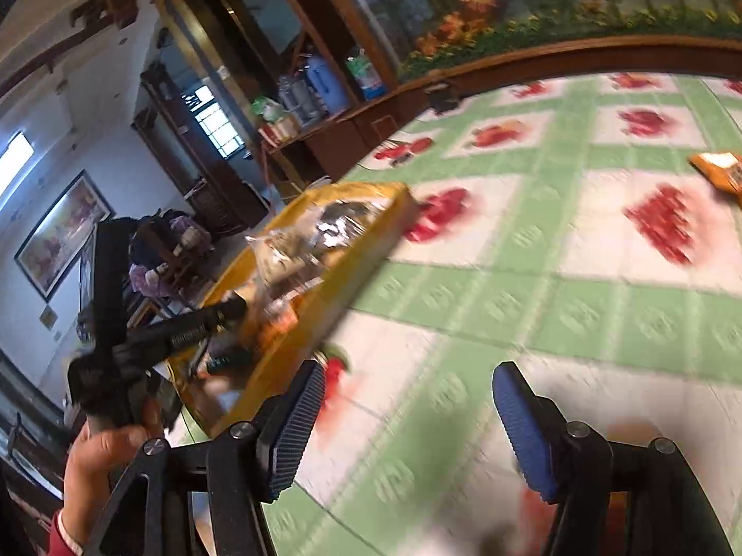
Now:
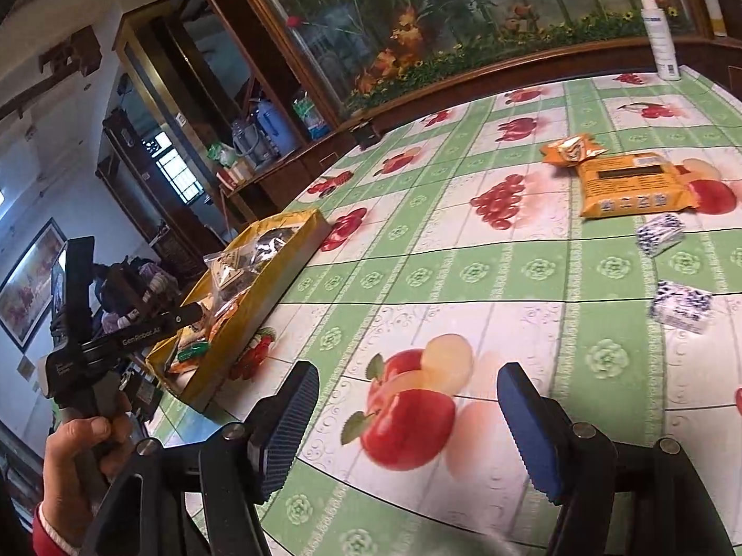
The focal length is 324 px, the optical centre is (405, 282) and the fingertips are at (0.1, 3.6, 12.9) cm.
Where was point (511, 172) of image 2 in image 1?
[661, 180]
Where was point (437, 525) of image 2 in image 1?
out of view
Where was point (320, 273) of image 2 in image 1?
[413, 275]
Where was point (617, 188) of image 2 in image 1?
out of view
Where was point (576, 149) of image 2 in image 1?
[739, 174]
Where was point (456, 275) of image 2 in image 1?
[635, 326]
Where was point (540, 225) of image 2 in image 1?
[721, 271]
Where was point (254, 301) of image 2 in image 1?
[319, 308]
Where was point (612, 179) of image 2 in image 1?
out of view
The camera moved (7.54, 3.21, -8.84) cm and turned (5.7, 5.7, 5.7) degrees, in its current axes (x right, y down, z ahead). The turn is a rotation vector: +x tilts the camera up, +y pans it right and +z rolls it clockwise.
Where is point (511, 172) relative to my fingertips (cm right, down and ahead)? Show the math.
Match in image 1: (661, 180)
Lens distortion: too large to triangulate
Estimated depth: about 31.7 cm
Right of the camera: about 11.2 cm
Down from the camera: about -11.7 cm
From the fingertips = (right, down, depth) - fingertips = (11.2, -11.7, 31.7) - (0.1, 3.6, 12.9) = (11.1, -15.3, 18.8) cm
If I closed now, would that point be between the fingertips? no
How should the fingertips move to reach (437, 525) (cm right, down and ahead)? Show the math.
Match in image 1: out of view, so can't triangulate
Estimated depth: about 11.9 cm
Right of the camera: about 1.5 cm
Down from the camera: about 11.3 cm
From the fingertips = (right, down, depth) - fingertips = (1.5, 11.3, 11.9) - (0.1, 3.6, 12.9) = (1.4, 7.7, -1.0) cm
If I closed now, would that point be between the fingertips? no
